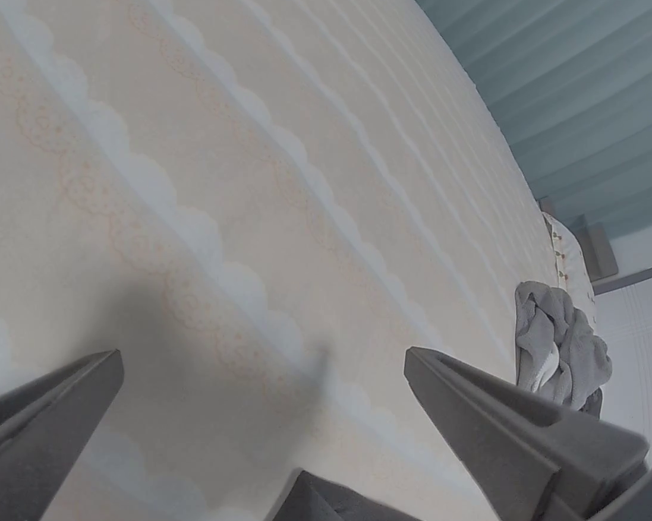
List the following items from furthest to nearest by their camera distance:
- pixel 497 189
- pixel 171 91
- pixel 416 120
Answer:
pixel 497 189, pixel 416 120, pixel 171 91

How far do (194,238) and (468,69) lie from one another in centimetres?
137.4

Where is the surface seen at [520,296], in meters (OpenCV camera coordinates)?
(0.293, 0.061, 0.445)

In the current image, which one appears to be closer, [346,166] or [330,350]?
[330,350]

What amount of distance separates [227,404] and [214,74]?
0.153m

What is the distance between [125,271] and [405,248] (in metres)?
0.182

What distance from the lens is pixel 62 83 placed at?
0.078 meters

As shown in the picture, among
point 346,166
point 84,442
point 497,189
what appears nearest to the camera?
point 84,442

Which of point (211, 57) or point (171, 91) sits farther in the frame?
point (211, 57)

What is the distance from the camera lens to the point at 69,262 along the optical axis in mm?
77

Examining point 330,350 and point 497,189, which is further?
point 497,189

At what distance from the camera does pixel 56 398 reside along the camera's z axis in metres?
0.051

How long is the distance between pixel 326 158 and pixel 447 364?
13.6 cm

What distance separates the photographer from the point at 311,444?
133 millimetres

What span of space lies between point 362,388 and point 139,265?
12.6cm

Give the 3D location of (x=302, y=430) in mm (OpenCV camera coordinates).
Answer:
(-8, 75, 131)

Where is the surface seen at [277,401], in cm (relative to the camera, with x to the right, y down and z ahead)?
(-1.8, 5.9, 12.4)

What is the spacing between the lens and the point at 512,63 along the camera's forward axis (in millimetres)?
995

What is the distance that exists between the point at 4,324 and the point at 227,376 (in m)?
0.078

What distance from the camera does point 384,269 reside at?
0.655 ft

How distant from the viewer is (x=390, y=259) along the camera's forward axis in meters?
0.207

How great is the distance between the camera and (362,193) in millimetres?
202

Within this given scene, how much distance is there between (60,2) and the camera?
75mm
